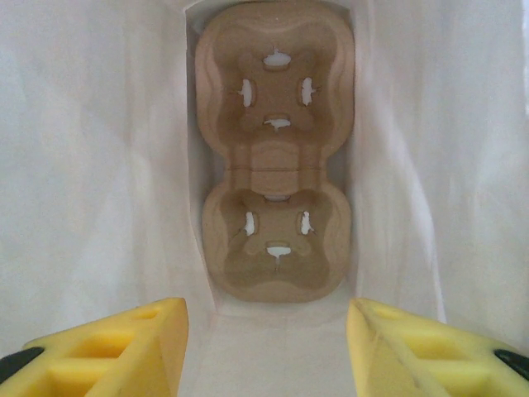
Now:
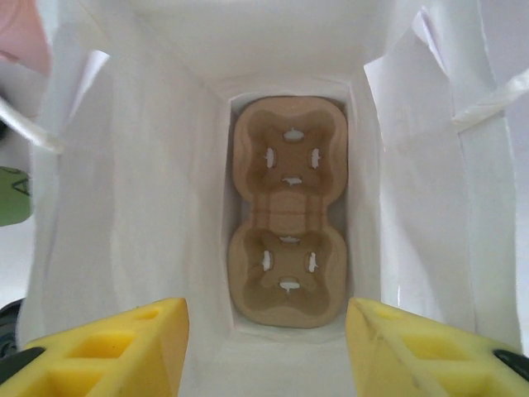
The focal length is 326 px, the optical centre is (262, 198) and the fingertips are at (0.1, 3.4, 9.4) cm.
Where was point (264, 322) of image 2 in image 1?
[251, 299]
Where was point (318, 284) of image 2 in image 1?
[314, 250]
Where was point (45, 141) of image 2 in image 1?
out of view
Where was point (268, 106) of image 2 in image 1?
[241, 18]
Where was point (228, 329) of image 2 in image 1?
[210, 315]
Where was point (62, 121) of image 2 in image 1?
out of view
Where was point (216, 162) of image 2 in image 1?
[172, 104]
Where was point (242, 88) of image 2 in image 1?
out of view
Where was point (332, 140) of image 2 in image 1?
[333, 67]
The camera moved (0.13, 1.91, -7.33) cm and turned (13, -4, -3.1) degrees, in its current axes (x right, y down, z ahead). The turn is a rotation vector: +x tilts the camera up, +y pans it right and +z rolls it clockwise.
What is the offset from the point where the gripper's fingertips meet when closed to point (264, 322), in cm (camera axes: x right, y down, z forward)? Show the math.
Match in image 1: (251, 299)
Lens distortion: small
Corrected for the turn = (251, 299) rotated by (-13, 4, 3.1) degrees = (266, 388)
Shift in y = 388 - 322 = 66 px
Pixels from centre = 388 - 198 = 190 px
Depth = (focal length · move down - pixels from centre · move ahead) / shift = (326 · 1.91 - 190 · (-7.33)) / 66 = (622.66 - (-1392.7)) / 66 = 2015.36 / 66 = 30.5 cm
Right of the camera = (x - centre x) · depth / focal length = (264 - 262) · 30.5 / 326 = 0.2 cm
Down from the camera = (y - centre y) · depth / focal length = (322 - 198) · 30.5 / 326 = 11.6 cm
Offset = (right, down, depth) - fingertips = (0.2, 11.6, 30.5) - (0.1, 3.4, 9.4) = (0.1, 8.2, 21.1) cm
Is that point where the fingertips would close? no
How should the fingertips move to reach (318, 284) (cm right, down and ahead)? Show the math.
Match in image 1: (314, 250)
Lens distortion: small
Corrected for the turn = (314, 250) rotated by (-13, 4, 3.1) degrees = (337, 335)
Shift in y = 335 - 284 = 51 px
Pixels from centre = 335 - 198 = 137 px
Depth = (focal length · move down - pixels from centre · move ahead) / shift = (326 · 1.91 - 137 · (-7.33)) / 51 = (622.66 - (-1004.21)) / 51 = 1626.87 / 51 = 31.9 cm
Right of the camera = (x - centre x) · depth / focal length = (318 - 262) · 31.9 / 326 = 5.5 cm
Down from the camera = (y - centre y) · depth / focal length = (284 - 198) · 31.9 / 326 = 8.4 cm
Offset = (right, down, depth) - fingertips = (5.5, 8.4, 31.9) - (0.1, 3.4, 9.4) = (5.4, 5.0, 22.5) cm
Is that point where the fingertips would close? no
